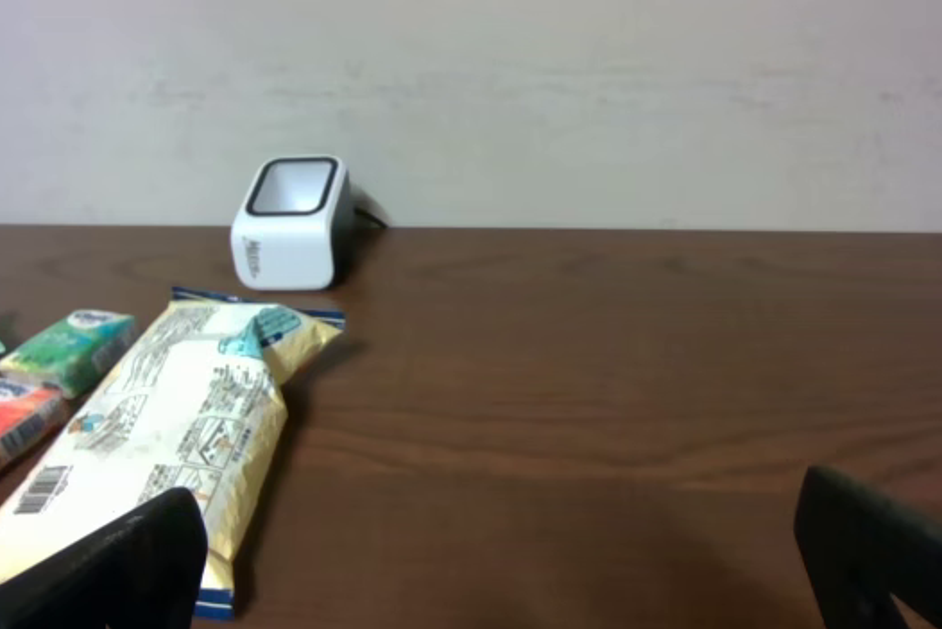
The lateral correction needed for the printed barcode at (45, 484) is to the left.
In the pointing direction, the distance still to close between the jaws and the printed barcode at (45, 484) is 148 mm.
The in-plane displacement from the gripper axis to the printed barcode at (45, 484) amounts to 216 mm left and 118 mm down.
